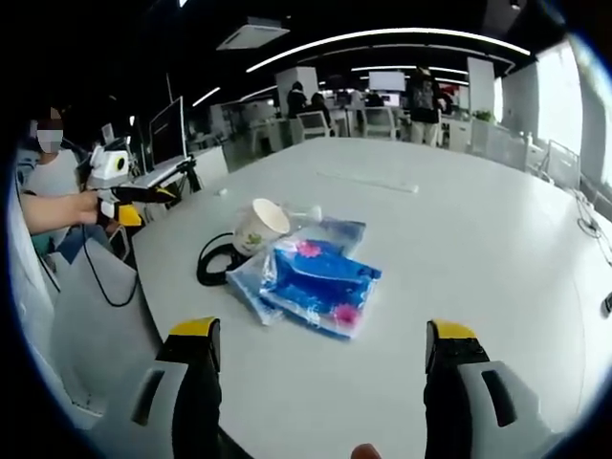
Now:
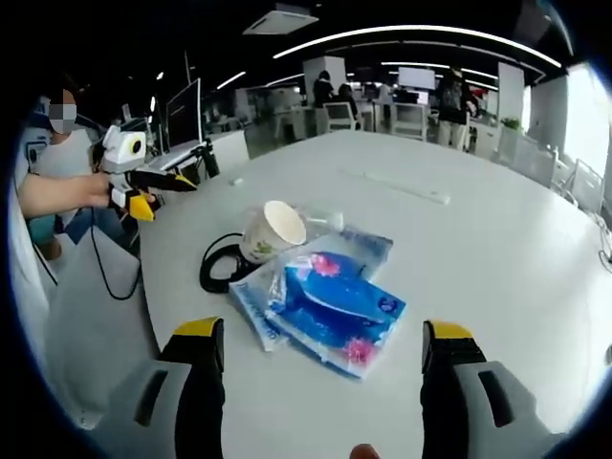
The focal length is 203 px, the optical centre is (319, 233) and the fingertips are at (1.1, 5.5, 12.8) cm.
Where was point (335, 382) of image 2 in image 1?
[327, 344]
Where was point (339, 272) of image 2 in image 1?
[321, 253]
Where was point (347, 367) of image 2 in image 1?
[335, 329]
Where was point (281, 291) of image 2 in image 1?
[273, 270]
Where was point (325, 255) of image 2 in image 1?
[307, 241]
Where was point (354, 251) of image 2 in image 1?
[332, 236]
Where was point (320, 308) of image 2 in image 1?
[308, 280]
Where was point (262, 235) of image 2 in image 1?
[252, 227]
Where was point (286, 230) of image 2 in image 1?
[273, 221]
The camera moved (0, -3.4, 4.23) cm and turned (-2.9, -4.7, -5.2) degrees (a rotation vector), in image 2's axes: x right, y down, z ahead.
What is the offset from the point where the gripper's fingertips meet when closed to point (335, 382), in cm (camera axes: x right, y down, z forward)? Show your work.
Same point in image 1: (327, 344)
Lens distortion: too large to triangulate
Estimated depth ~ 16.2 cm
Right of the camera ~ 1.6 cm
Down from the camera ~ 14.9 cm
Offset = (right, down, depth) - fingertips = (1.6, 14.9, 16.2) - (1.1, 5.5, 12.8) = (0.5, 9.4, 3.4) cm
Between the fingers? no
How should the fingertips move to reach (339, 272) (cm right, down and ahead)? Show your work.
Same point in image 1: (321, 253)
Lens distortion: small
Without the rotation = (321, 253) rotated by (2.9, 4.7, 5.2) degrees = (336, 244)
Parallax in y = 244 - 272 = -28 px
Pixels from centre = 244 - 233 = 11 px
Depth = (focal length * move down - pixels from centre * move ahead) / parallax = (203 * (-3.4) - 11 * 4.23) / (-28) = (-690.2 - 46.53) / (-28) = -736.73 / (-28) = 26.3 cm
Right of the camera = (x - centre x) * depth / focal length = (339 - 319) * 26.3 / 203 = 2.6 cm
Down from the camera = (y - centre y) * depth / focal length = (272 - 233) * 26.3 / 203 = 5.1 cm
Offset = (right, down, depth) - fingertips = (2.6, 5.1, 26.3) - (1.1, 5.5, 12.8) = (1.5, -0.4, 13.5) cm
Between the fingers? no
